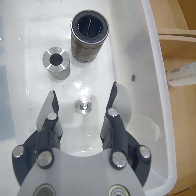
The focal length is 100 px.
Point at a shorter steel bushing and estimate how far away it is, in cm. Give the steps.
Location: (57, 62)
Edges: (43, 64), (69, 62)
Apparent size = √((69 - 43)² + (64 - 62)²) = 26 px
Physical size ≈ 3.6 cm
Depth = focal length · physical size / apparent size = 100 · 3.6 / 26 = 13.8 cm
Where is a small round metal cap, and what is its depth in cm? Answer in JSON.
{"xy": [83, 106], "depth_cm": 18.4}
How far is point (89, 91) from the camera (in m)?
0.19
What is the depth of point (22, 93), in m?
0.18
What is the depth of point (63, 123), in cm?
18.3
